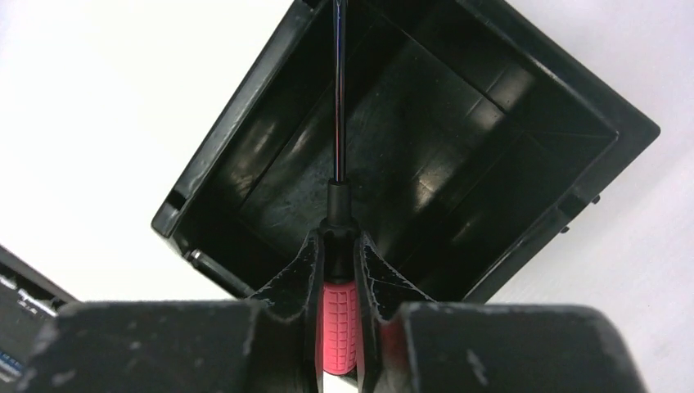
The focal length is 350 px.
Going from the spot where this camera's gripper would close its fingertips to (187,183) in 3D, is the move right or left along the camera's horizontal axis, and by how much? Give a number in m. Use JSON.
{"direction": "left", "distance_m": 0.065}

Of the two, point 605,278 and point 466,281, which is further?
point 605,278

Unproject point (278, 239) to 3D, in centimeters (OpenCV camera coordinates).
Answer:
(-4.1, 2.6, 21.9)

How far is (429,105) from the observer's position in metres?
0.192

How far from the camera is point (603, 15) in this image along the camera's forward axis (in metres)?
0.173

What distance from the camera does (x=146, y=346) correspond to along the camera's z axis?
3.2 centimetres

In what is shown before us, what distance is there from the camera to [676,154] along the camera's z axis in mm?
183

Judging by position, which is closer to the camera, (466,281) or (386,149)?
(466,281)

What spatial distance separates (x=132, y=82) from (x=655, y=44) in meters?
0.283

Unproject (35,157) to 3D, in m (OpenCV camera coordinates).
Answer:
(-0.203, -0.026, 0.230)

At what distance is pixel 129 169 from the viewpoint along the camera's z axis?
22.4 cm

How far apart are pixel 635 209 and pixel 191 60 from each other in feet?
0.860

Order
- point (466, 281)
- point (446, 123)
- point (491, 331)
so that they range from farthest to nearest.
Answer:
1. point (446, 123)
2. point (466, 281)
3. point (491, 331)

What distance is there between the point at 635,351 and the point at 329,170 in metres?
0.182

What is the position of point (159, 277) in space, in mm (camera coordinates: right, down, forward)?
(-127, 54, 239)

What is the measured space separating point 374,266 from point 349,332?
0.057 meters

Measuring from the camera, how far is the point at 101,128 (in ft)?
0.720

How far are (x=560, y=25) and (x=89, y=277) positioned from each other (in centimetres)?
32.8

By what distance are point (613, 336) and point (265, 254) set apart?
192 millimetres

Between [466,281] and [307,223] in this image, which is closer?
[466,281]

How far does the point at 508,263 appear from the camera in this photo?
5.41 inches

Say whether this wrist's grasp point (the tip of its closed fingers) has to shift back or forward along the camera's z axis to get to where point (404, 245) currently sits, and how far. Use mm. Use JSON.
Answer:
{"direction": "forward", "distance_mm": 60}

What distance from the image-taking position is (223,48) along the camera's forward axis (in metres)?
0.200

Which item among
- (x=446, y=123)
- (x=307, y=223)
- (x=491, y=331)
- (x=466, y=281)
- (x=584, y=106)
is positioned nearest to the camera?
(x=491, y=331)

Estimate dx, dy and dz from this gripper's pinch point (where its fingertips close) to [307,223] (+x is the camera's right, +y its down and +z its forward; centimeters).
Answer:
(-2.2, -0.1, 6.6)

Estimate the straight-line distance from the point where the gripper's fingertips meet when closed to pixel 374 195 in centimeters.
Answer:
6.3

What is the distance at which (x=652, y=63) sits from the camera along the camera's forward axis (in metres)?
0.175
